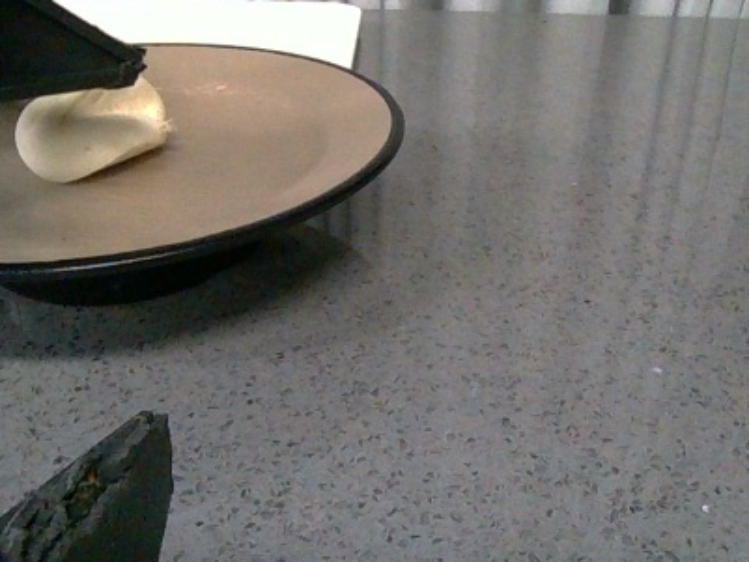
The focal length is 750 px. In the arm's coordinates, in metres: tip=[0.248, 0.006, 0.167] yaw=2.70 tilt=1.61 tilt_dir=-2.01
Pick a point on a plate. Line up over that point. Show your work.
Plate: at (277, 137)
Where the gripper would land: below the picture
Offset right in the picture: about -0.061 m
Offset up in the picture: about 0.233 m
Picture right, in the arm's axes = (cos(yaw), sin(yaw)) = (cos(2.70), sin(2.70)) = (-0.904, 0.427)
Picture up, in the arm's axes = (-sin(yaw), cos(yaw)) = (-0.427, -0.904)
Move = offset right * picture right + offset up * picture up = -0.061 * (-0.904, 0.427) + 0.233 * (-0.427, -0.904) = (-0.044, -0.237) m
New position = tip + move = (0.248, 0.006) + (-0.044, -0.237) = (0.204, -0.231) m
Length of the move = sqrt((-0.044)^2 + (-0.237)^2) = 0.241 m
Lined up before the move (within 0.02 m)? 0.241 >= 0.02, so no
